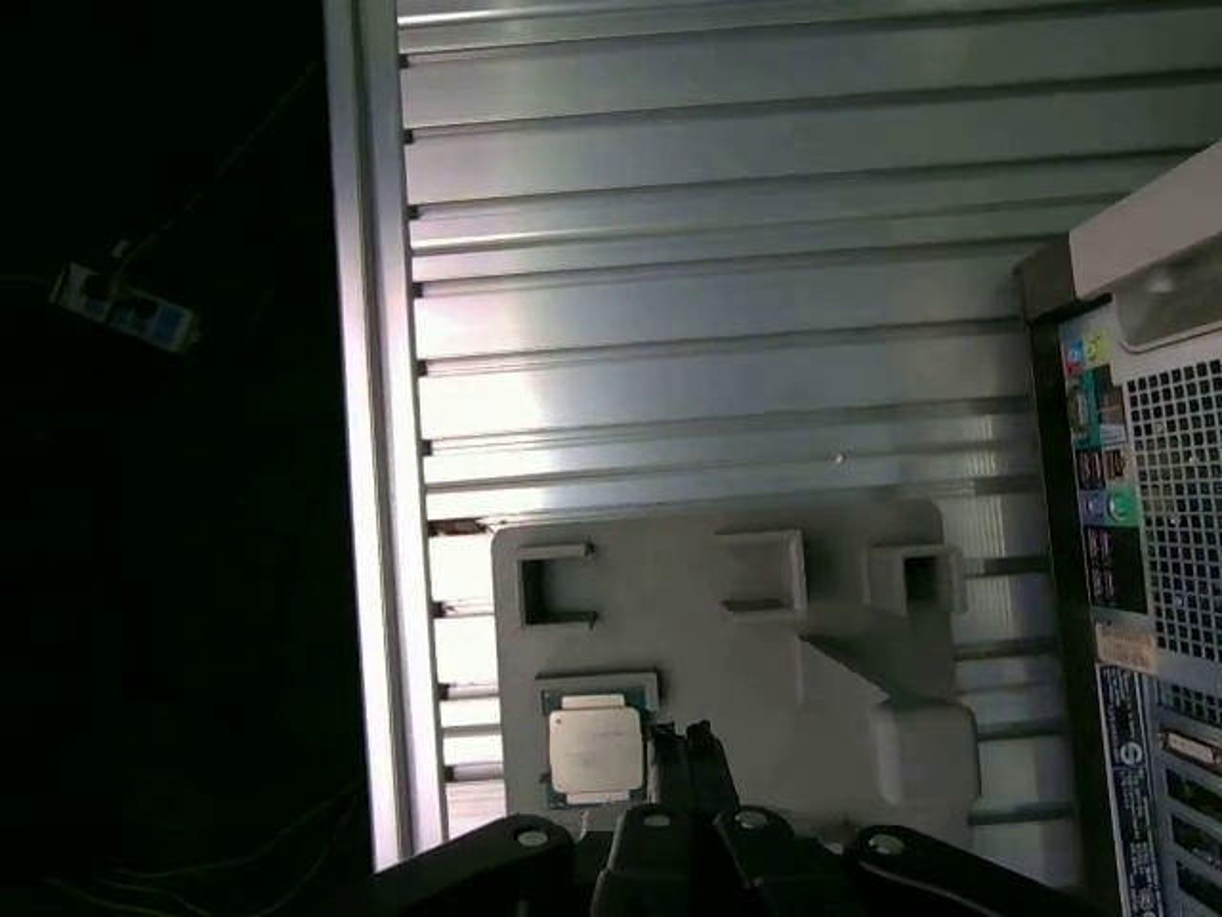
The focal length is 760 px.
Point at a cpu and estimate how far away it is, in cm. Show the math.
Pixel: (590, 746)
Endpoints: (595, 712), (598, 804)
Size in the image = √((598 − 595)² + (804 − 712)²) = 92 px
Actual size ≈ 4.3 cm
Depth = focal length × actual size ÷ size in the image = 760 × 4.3 ÷ 92 = 35.5 cm
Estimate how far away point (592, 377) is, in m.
0.37
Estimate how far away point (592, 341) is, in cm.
37.5
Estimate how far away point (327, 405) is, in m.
1.19
